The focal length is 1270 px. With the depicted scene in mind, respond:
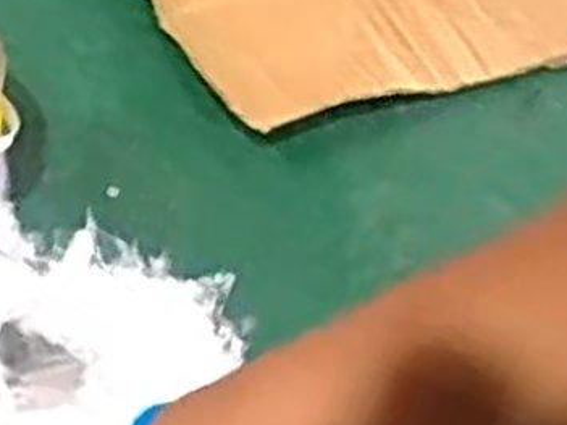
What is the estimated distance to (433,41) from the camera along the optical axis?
3.725 ft

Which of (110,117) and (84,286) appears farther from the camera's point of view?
(110,117)

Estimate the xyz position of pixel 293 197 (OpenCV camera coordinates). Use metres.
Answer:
(0.008, -0.012, 1.022)

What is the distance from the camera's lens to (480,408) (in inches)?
18.43

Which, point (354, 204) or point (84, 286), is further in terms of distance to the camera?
point (354, 204)

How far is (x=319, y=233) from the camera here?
1023 millimetres

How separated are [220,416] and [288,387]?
2.8 centimetres

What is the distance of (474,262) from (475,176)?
61.5 centimetres

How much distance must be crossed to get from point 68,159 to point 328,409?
0.581 meters

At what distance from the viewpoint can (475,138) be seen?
110.2cm

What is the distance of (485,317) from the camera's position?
1.518 ft

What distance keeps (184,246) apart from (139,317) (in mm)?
424

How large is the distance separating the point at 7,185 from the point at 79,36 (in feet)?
0.599

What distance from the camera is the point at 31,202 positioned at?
967 mm

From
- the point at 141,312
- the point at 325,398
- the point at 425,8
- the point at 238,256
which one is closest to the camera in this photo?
the point at 325,398

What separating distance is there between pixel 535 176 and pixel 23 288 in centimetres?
60.7

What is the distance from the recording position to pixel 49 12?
1080mm

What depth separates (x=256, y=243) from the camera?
1022mm

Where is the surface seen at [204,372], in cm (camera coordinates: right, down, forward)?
(-3.7, 7.4, 59.1)

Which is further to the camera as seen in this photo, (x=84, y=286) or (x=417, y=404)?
(x=84, y=286)

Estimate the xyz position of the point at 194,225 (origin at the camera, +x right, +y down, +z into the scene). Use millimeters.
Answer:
(-71, 10, 1021)

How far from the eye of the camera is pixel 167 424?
478mm

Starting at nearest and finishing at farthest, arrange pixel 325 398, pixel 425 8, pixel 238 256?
pixel 325 398
pixel 238 256
pixel 425 8
